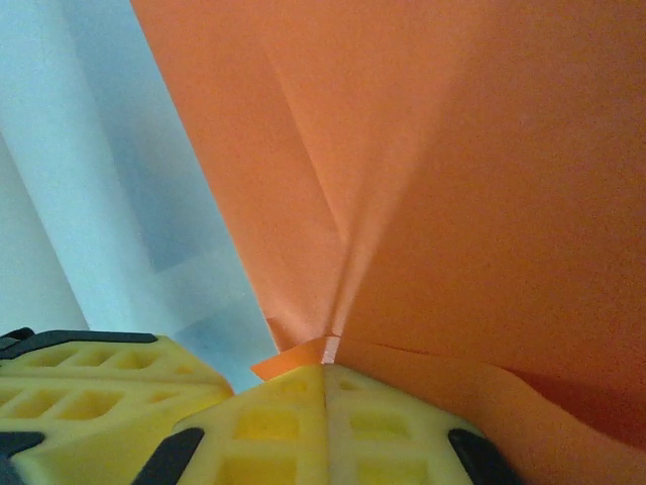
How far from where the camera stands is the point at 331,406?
0.232ft

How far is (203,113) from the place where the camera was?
0.091 meters

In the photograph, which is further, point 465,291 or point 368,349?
point 368,349

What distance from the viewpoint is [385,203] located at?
0.199 feet

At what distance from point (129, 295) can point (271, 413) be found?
203mm

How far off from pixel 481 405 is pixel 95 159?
18.7cm

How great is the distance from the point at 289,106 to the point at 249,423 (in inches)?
2.24

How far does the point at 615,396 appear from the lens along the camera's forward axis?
0.151ft

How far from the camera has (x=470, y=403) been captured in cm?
6.3

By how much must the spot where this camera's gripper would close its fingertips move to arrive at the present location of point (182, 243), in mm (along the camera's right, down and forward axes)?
(-49, -33, 42)

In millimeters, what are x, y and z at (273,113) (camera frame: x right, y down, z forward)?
(-9, -24, 74)

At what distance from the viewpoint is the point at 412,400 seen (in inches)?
2.88

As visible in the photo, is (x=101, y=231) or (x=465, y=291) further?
(x=101, y=231)

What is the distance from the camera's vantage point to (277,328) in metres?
0.102

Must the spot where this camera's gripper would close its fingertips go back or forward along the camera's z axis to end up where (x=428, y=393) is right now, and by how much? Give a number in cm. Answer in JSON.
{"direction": "back", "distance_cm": 2.3}

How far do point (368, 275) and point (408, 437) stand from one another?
0.027 m

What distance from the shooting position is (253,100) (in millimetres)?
76

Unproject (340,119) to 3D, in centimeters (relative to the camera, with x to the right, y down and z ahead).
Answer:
(0.3, -1.9, 6.2)

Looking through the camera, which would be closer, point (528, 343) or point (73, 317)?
point (528, 343)

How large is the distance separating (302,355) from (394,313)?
0.034 meters

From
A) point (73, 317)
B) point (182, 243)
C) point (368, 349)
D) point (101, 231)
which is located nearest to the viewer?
point (368, 349)

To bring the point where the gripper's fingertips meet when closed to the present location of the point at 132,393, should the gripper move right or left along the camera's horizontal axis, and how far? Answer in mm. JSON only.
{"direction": "left", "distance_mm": 44}

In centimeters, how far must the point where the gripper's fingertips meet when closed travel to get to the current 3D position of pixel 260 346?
3.2

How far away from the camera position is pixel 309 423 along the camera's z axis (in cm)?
6.6

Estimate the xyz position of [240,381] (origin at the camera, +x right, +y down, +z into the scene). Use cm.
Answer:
(-3.0, 5.1, 14.6)

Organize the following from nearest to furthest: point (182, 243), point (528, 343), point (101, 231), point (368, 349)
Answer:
point (528, 343), point (368, 349), point (182, 243), point (101, 231)

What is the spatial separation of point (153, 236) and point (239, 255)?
0.235 feet
